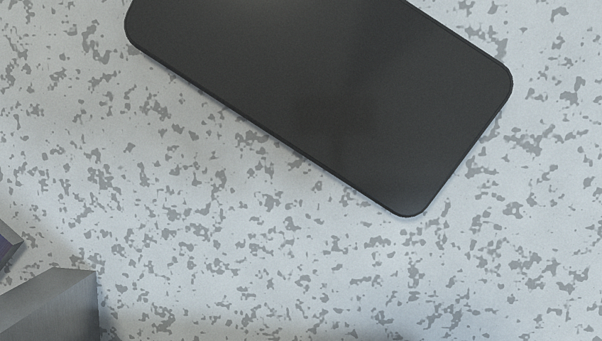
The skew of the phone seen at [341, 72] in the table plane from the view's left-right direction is 32°.
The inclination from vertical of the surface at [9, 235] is 1°.
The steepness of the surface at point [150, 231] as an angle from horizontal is 0°.
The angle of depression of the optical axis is 79°.
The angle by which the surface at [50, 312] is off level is 90°.
